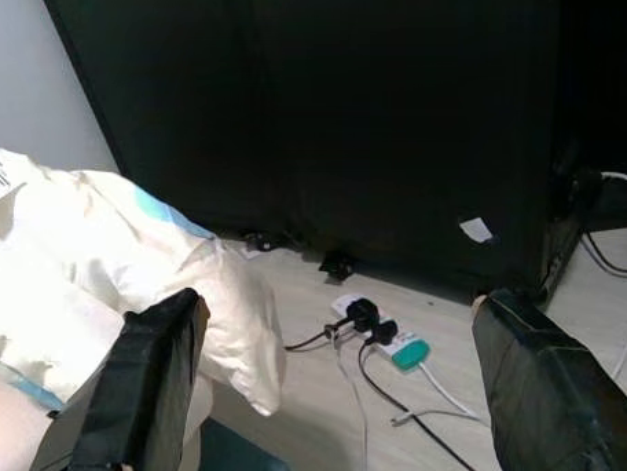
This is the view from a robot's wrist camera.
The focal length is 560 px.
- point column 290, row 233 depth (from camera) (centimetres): 112
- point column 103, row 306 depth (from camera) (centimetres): 34
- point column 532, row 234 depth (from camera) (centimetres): 81
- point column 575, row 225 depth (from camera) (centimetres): 97
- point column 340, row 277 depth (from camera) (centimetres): 108
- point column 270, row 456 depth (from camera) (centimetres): 56
